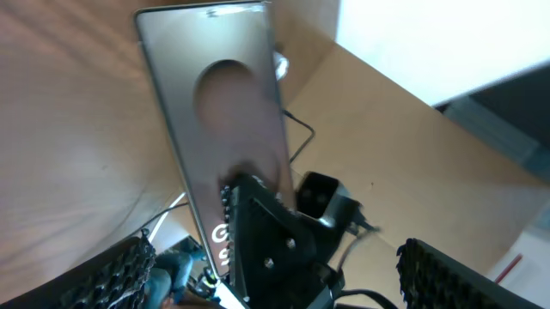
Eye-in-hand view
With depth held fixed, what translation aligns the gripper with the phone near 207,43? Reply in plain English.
In its own frame, the gripper should go toward the phone near 207,43 by 34 mm left and 61 mm up.
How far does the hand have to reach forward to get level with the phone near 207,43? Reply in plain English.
Measured along the approach axis, the fingertips are short of the phone near 207,43 by 81 mm.
